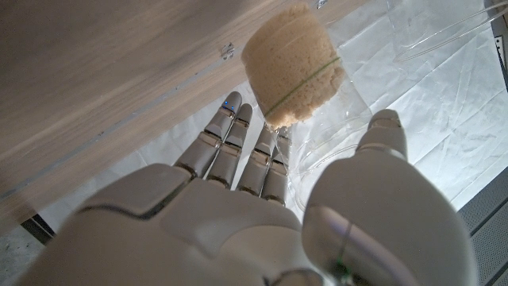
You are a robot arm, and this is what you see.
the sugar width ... 2.1 inches
